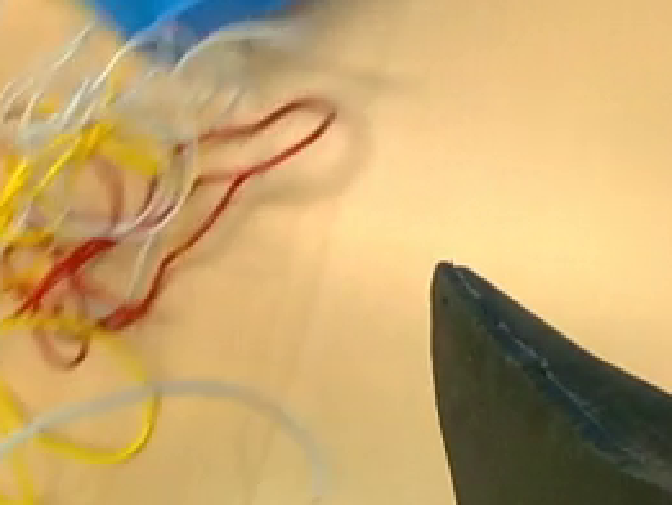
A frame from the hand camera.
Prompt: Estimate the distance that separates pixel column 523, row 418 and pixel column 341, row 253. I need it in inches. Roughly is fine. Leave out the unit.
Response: 10

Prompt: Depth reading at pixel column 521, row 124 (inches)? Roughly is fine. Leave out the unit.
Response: 14

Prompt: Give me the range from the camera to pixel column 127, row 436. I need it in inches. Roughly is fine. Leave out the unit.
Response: 16

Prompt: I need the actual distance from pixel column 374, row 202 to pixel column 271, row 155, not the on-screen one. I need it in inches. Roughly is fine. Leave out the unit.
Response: 2

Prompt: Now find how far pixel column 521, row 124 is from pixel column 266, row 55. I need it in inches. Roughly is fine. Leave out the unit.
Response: 4

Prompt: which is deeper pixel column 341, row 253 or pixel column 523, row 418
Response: pixel column 341, row 253

